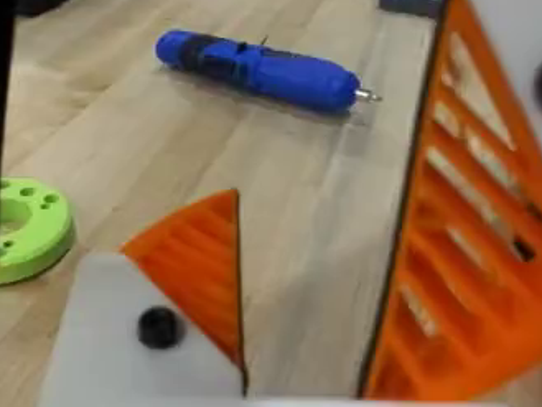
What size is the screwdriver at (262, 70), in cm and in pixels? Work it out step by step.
Real size ~ 23.1 cm
Edges: (156, 44), (382, 100)
Apparent size = sqrt((382 - 156)**2 + (100 - 44)**2) = 233 px
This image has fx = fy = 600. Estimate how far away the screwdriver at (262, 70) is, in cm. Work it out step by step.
Depth = focal length * real size / apparent size = 600 * 23.1 / 233 = 59.5 cm
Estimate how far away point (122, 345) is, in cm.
10.1
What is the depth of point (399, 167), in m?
0.50
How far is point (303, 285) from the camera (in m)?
0.39
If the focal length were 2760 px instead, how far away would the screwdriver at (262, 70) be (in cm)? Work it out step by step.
Depth = focal length * real size / apparent size = 2760 * 23.1 / 233 = 273.6 cm
